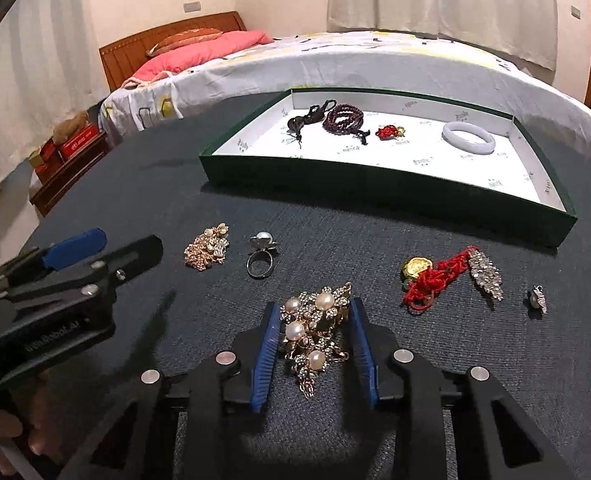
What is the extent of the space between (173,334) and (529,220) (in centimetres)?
25.1

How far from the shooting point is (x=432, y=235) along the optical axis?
158 millimetres

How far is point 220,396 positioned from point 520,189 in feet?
0.904

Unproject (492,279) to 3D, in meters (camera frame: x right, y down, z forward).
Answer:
(0.114, 0.023, 0.116)

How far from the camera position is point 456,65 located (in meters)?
0.343

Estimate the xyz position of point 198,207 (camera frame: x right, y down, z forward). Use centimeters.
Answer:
(-8.9, -3.0, 22.4)

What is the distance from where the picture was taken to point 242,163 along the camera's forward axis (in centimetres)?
20.5

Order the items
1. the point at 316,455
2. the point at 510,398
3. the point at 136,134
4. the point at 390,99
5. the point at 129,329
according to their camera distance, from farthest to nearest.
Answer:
the point at 136,134, the point at 390,99, the point at 129,329, the point at 316,455, the point at 510,398

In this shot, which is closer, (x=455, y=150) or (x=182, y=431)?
(x=182, y=431)

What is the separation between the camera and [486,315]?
0.367 ft

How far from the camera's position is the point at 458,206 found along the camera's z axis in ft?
0.488

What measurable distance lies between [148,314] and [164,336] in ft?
0.084

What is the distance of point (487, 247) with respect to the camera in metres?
0.142

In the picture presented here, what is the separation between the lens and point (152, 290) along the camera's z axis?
167 mm

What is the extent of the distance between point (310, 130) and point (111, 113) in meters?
1.232

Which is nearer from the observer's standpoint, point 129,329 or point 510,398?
point 510,398

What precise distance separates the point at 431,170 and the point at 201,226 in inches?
8.15

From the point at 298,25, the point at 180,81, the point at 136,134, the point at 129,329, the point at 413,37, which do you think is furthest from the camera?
the point at 298,25

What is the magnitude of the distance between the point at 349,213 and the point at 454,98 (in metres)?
0.424

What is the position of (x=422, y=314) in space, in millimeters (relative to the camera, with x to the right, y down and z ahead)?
(69, 40, 124)

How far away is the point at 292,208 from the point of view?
19.9 cm

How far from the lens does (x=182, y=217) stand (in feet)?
0.716

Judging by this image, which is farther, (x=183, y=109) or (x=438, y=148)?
(x=183, y=109)
